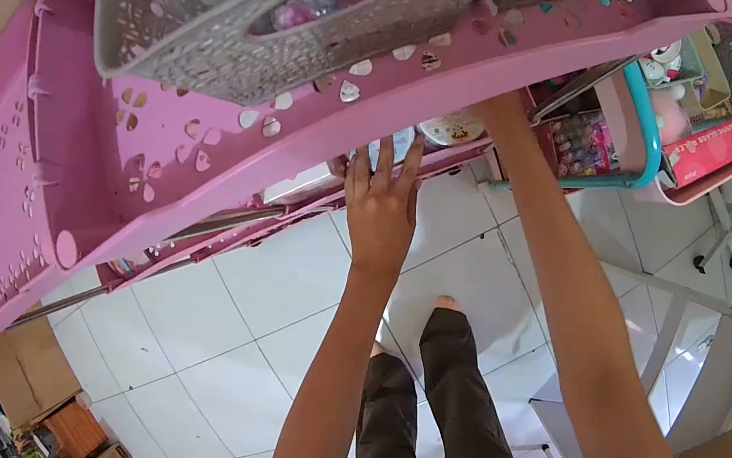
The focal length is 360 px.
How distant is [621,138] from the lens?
284mm

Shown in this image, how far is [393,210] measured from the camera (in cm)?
33.3

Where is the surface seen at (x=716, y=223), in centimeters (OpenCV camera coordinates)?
(122.0, -0.5, 81.4)

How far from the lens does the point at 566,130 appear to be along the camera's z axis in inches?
19.92

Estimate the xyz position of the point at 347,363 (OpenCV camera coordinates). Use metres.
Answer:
(-0.018, 0.115, 0.295)

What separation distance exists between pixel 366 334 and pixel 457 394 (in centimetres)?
47.0

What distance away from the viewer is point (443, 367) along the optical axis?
0.806 metres

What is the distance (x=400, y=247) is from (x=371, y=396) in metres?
0.684

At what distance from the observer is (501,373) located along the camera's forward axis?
33.47 inches

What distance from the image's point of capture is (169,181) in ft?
0.476

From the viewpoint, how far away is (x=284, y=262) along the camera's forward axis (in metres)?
1.326

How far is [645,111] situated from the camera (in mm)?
220

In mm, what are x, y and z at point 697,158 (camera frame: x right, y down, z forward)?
(340, -71, 249)

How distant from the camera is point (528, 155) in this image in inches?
9.42
